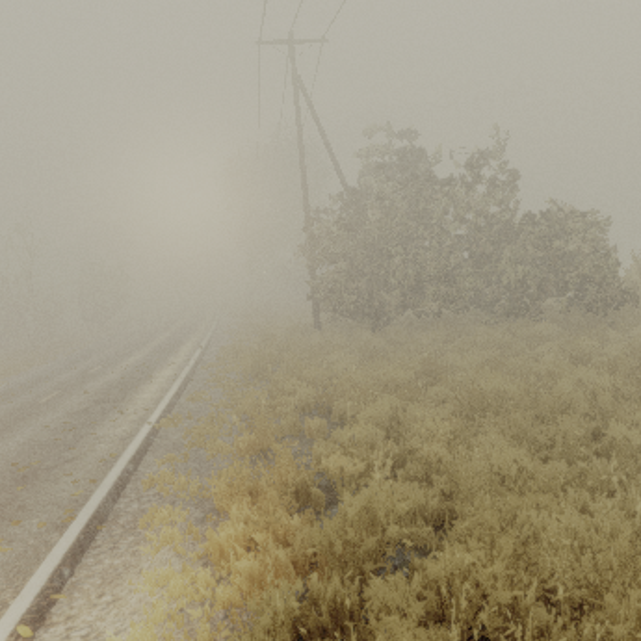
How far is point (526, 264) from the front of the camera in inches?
685

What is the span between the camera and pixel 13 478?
905cm

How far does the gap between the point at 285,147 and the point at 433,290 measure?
108 ft

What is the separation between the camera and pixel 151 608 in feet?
17.6

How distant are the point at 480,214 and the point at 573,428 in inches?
447

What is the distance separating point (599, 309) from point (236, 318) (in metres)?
27.1

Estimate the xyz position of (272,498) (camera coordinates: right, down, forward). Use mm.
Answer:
(-542, 1881, 6447)

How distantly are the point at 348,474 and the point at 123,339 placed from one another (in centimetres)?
2991

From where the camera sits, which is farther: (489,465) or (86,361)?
(86,361)

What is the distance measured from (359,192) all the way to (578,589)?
17742mm

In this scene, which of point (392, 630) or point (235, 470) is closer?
point (392, 630)

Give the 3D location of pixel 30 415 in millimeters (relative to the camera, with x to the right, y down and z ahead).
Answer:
(-6987, 2252, 13971)

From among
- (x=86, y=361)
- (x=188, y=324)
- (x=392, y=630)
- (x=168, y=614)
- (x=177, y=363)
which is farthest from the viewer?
(x=188, y=324)

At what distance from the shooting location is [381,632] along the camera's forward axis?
12.6ft

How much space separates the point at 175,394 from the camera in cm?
1482

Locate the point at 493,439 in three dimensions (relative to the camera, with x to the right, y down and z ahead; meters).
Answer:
(2.20, 1.51, 7.99)

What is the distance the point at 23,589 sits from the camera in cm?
564

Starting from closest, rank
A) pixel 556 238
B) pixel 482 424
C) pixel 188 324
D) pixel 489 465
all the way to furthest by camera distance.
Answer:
pixel 489 465
pixel 482 424
pixel 556 238
pixel 188 324

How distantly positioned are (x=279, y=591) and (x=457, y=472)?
2.88 m

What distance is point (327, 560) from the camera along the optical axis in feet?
16.7

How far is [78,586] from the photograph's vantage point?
230 inches

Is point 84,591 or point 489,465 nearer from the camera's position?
point 84,591

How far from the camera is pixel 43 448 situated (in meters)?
10.7
